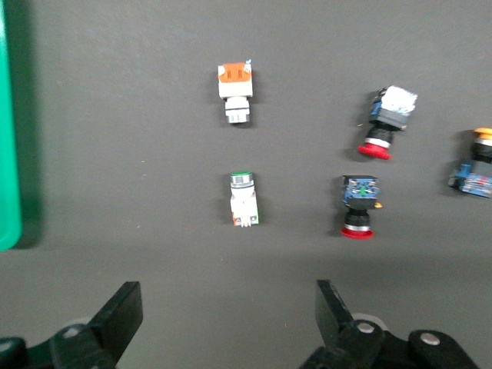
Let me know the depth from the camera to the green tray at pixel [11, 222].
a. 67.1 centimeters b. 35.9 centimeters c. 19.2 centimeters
b. 35.9 centimeters
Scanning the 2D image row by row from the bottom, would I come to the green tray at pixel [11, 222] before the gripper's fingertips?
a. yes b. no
b. no
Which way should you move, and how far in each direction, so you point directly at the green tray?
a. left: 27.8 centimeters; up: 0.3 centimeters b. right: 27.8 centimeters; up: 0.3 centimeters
a. left: 27.8 centimeters; up: 0.3 centimeters
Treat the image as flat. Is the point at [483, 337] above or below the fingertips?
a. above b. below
b. below
